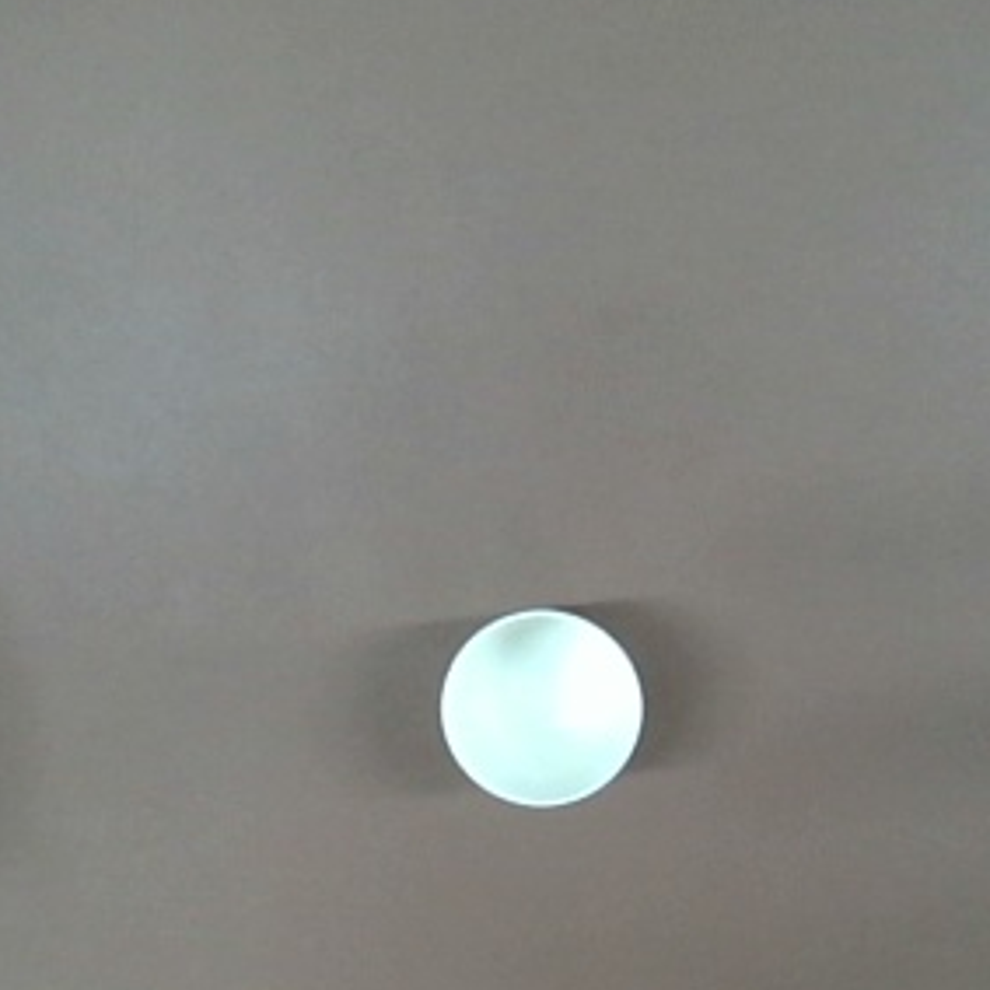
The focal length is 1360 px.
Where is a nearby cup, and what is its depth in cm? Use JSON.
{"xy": [540, 711], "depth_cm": 51.8}
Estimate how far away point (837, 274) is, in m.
0.57
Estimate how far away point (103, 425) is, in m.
0.59
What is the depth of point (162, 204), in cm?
57.1
